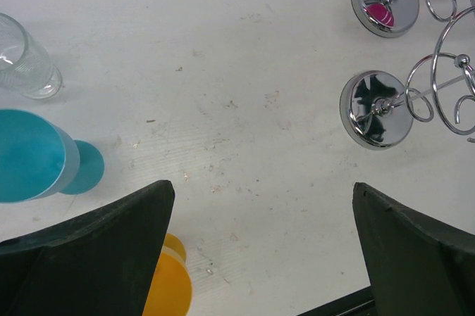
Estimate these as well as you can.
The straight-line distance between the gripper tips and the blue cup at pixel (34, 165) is 0.307 meters.
